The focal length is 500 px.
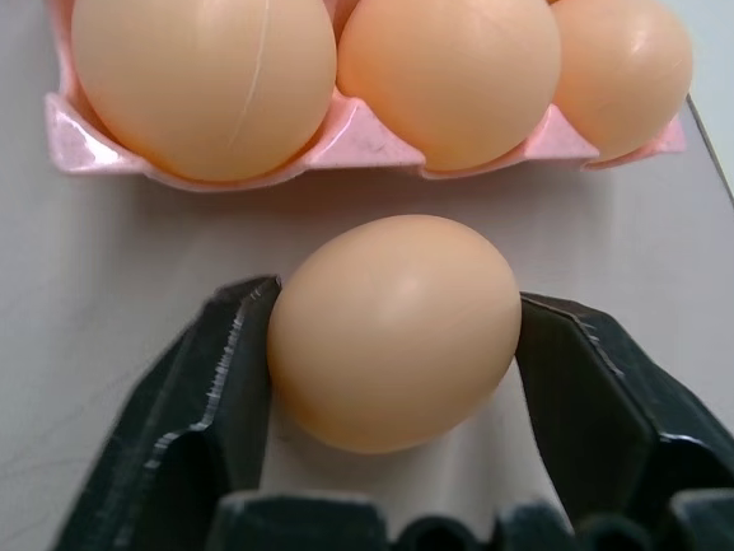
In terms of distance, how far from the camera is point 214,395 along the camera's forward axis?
0.063 metres

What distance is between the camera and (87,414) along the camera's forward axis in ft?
0.267

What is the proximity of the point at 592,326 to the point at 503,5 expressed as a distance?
0.057 meters

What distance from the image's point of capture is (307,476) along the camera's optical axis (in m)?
0.089

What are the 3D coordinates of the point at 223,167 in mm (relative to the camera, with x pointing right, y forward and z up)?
(-21, 75, 16)

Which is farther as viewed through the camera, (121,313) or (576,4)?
(576,4)

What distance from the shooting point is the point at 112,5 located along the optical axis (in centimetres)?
6.9

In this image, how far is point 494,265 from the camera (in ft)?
0.288

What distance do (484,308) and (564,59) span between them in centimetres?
6.0

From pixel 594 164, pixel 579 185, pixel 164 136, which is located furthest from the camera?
pixel 579 185

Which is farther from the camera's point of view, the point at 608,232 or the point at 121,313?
the point at 608,232

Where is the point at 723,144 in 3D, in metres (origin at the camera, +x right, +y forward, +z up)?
(0.132, 0.185, 0.049)

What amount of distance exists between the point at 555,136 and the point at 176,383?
0.087 m

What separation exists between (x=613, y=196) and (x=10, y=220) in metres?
0.150

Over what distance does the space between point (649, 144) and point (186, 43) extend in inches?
4.12

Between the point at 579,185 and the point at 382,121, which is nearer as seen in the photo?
the point at 382,121

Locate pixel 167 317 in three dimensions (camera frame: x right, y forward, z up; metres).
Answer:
(-0.036, 0.090, -0.008)

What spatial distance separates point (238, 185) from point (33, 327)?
4.2 centimetres

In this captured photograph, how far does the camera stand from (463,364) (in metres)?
0.078

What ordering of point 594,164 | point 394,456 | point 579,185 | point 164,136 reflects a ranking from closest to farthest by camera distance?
point 164,136, point 394,456, point 594,164, point 579,185

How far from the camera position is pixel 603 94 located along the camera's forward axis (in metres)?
0.106

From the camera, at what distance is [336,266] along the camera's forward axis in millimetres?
81

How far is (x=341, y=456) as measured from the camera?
9.3 cm
